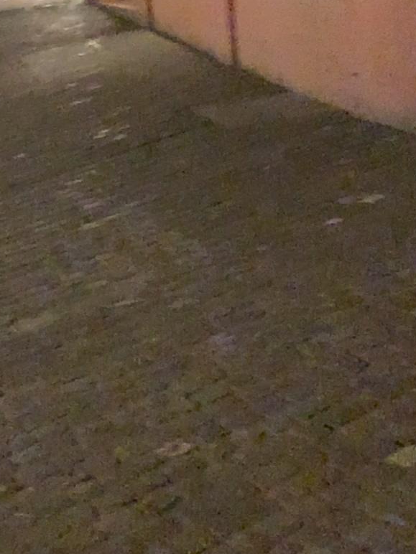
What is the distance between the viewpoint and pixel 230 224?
195 inches

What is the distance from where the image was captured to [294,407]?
3184 mm

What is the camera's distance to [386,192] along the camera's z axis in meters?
5.01

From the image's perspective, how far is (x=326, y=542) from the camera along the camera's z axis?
251 centimetres

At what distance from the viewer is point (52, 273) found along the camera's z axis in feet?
15.5

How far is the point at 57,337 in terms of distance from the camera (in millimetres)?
4006

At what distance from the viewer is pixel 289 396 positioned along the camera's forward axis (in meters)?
3.26

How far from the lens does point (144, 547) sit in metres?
2.61

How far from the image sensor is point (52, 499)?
2.90 meters
